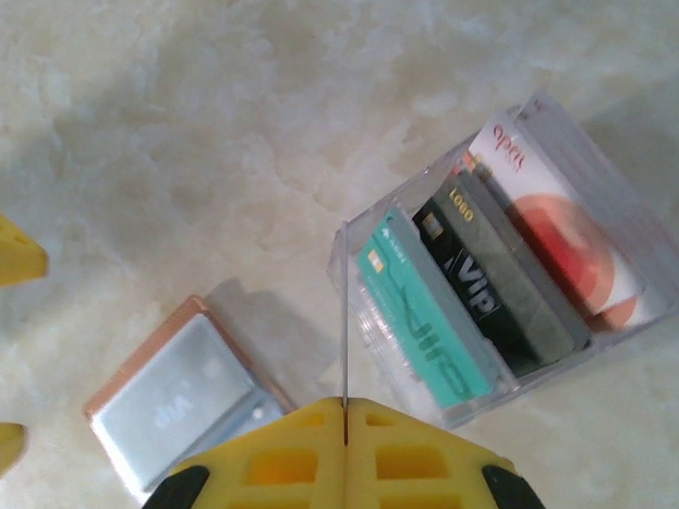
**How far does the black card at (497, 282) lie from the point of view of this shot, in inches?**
Depth: 7.1 in.

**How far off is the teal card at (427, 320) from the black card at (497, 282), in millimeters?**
My estimate is 35 mm.

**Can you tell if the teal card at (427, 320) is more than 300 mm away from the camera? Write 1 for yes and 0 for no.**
0

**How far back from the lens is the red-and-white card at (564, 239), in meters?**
The camera is 0.164 m from the red-and-white card at (564, 239).

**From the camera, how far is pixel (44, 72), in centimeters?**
34.7 cm.

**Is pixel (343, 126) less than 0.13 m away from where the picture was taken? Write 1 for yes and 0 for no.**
0

